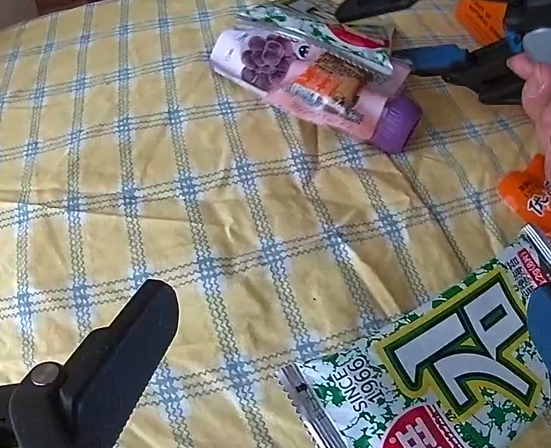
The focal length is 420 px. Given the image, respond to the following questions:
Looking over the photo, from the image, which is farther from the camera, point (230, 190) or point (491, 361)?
point (230, 190)

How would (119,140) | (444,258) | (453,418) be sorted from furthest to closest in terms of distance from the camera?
(119,140)
(444,258)
(453,418)

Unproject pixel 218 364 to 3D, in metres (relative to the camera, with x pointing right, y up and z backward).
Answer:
(-0.024, -0.056, -0.160)

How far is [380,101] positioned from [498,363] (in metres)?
0.137

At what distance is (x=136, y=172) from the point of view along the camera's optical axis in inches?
7.97

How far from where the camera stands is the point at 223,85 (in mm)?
236

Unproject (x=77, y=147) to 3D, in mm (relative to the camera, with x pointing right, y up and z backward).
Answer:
(-108, 37, -208)

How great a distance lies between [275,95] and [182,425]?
0.505 ft

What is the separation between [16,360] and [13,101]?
0.520 feet

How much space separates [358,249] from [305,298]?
3.4cm

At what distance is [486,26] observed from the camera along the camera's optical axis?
272mm

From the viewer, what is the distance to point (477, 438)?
0.434ft

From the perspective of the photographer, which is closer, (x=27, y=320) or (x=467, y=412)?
(x=467, y=412)

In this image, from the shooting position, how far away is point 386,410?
0.138 m

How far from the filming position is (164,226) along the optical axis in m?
0.189

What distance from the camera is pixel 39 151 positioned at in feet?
0.678

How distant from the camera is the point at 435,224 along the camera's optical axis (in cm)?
19.5

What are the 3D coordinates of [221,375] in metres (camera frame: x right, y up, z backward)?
(-0.023, -0.060, -0.158)

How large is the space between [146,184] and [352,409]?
5.36 inches

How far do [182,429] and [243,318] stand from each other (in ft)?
0.172

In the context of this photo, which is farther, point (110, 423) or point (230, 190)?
point (230, 190)

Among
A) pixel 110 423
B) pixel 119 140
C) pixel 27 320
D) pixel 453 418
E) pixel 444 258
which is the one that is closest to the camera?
pixel 110 423

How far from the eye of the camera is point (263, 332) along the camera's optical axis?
0.167 metres
